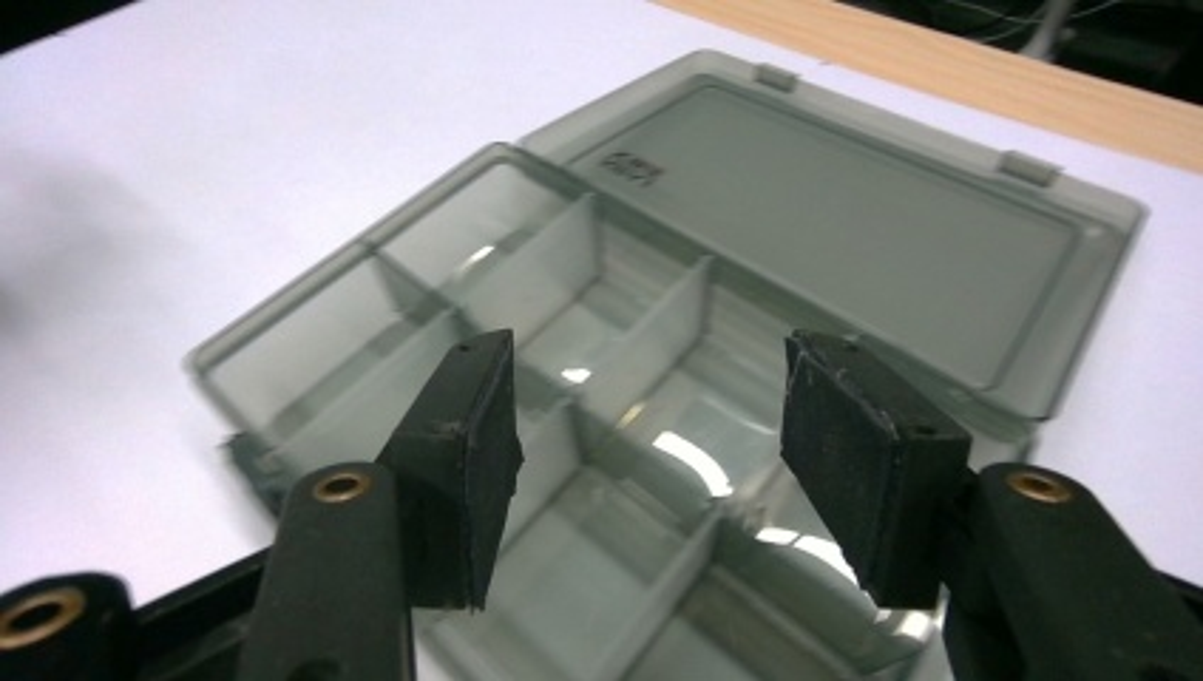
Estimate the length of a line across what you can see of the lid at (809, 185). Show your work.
Physical size ≈ 20.8 cm
Opposite edges: (611, 94), (1093, 316)
Apparent size = √((1093 - 611)² + (316 - 94)²) = 531 px
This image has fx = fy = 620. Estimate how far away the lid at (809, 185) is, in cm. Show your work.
Depth = focal length · physical size / apparent size = 620 · 20.8 / 531 = 24.3 cm
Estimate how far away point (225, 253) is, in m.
0.267
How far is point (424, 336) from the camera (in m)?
0.180
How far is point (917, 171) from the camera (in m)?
0.260
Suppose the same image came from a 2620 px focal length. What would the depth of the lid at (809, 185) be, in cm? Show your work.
Depth = focal length · physical size / apparent size = 2620 · 20.8 / 531 = 102.6 cm
